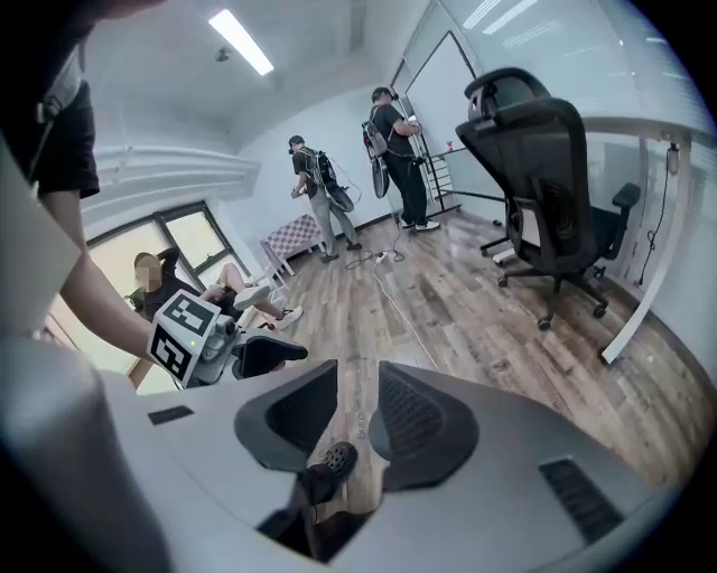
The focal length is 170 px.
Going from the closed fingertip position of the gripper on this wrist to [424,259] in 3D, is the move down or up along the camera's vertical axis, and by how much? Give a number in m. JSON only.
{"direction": "up", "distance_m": 0.266}

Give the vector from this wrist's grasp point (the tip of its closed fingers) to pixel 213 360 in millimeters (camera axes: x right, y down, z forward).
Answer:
(-165, 42, 45)

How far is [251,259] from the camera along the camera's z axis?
2.516 metres

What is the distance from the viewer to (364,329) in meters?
1.115

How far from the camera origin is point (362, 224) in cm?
357.5

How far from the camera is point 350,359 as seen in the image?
0.942 meters

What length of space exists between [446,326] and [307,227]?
2.678 m

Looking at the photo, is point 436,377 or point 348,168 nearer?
point 436,377

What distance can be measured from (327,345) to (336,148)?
342.3 centimetres

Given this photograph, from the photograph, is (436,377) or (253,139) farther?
(253,139)

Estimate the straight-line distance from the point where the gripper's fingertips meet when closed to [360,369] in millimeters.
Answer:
870

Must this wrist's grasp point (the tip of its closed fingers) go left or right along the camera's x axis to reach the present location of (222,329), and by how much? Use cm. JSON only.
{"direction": "left", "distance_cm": 16.8}

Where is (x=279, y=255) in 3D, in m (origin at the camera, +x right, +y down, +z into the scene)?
(-1.271, -0.398, 2.532)

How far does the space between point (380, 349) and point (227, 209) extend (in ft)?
10.106

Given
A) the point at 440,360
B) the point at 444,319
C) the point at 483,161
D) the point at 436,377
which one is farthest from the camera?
the point at 444,319

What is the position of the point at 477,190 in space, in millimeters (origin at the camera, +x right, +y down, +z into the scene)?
(1429, -1088, 1661)

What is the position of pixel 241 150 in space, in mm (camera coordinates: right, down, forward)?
(-2442, -2698, 2556)

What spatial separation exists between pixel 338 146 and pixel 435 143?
6.495ft

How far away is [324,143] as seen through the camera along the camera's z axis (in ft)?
8.844

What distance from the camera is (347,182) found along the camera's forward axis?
312.3 centimetres

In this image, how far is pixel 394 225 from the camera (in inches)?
116.29

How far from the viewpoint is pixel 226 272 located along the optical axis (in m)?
1.240

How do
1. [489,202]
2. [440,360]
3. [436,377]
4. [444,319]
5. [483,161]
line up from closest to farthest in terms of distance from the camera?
1. [436,377]
2. [483,161]
3. [440,360]
4. [444,319]
5. [489,202]

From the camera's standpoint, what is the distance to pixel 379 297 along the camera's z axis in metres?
1.359

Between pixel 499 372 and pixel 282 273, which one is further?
pixel 282 273

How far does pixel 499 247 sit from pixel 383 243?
145.8 centimetres

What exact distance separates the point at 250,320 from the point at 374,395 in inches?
71.49
